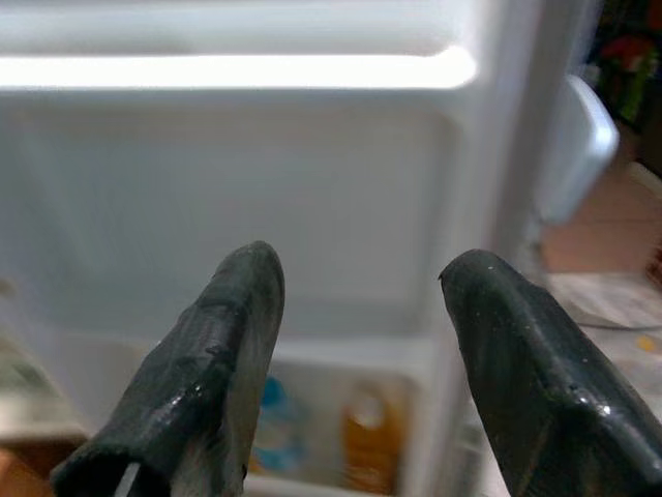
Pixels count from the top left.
Query: What's the distance between the point at (x=477, y=82) and the point at (x=276, y=452) in cm? Tell me briefly.
Result: Approximately 46.5 centimetres.
Query: What's the depth to the point at (x=465, y=329) in cm? Tell me briefly.
Result: Approximately 9.0 centimetres.
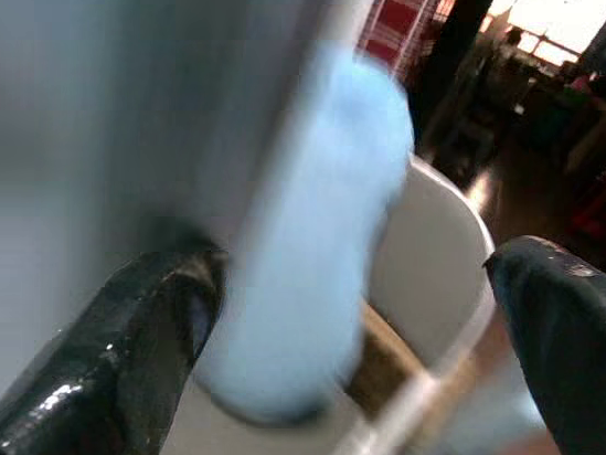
Query: What's the distance between the point at (x=62, y=176) and the point at (x=245, y=122) in cm? Tell me briefly.
Result: Approximately 3.6 centimetres.
Query: What's the depth to the point at (x=157, y=418) in cm? Tell me briefly.
Result: Approximately 7.2 centimetres.
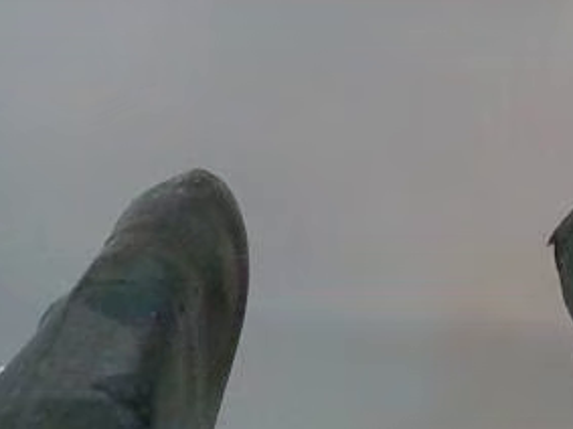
Query: What's the distance between the point at (x=569, y=282) and the point at (x=175, y=326) in cm? Tell me briefly.
Result: Approximately 4.9 centimetres.
Query: What's the depth to the point at (x=193, y=401) in cm? Tell me briefly.
Result: Approximately 7.5 centimetres.
